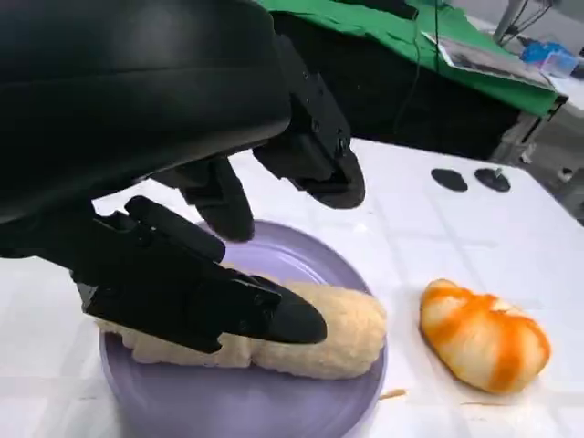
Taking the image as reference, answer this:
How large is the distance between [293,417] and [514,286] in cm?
28.5

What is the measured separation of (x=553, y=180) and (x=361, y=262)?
1.938 m

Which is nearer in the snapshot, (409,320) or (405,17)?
(409,320)

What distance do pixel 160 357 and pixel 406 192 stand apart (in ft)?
1.193

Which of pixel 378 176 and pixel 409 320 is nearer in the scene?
pixel 409 320

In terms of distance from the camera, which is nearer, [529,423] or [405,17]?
[529,423]

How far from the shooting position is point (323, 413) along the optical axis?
227 millimetres

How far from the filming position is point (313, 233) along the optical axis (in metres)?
0.374

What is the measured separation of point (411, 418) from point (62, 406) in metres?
0.222

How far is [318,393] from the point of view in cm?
23.7

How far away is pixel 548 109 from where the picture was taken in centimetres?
76.1

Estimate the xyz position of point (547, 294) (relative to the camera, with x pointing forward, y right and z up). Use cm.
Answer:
(38.0, 26.8, -7.9)

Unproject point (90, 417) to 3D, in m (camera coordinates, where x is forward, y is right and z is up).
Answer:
(0.206, -0.120, -0.115)

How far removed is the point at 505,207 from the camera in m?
0.504

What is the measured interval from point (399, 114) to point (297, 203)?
49.6 centimetres

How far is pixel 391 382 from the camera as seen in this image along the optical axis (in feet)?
0.866

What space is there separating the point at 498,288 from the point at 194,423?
318 mm

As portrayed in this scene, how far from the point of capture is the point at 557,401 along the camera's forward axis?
0.282 m

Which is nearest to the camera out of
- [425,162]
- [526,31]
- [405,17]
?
[425,162]

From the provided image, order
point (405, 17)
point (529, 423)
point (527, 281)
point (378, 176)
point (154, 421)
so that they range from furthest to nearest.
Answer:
point (405, 17)
point (378, 176)
point (527, 281)
point (529, 423)
point (154, 421)

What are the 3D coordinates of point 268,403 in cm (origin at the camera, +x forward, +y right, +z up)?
(22.7, -1.8, -11.7)

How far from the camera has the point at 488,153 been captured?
0.846 meters

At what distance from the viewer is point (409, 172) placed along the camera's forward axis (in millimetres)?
519
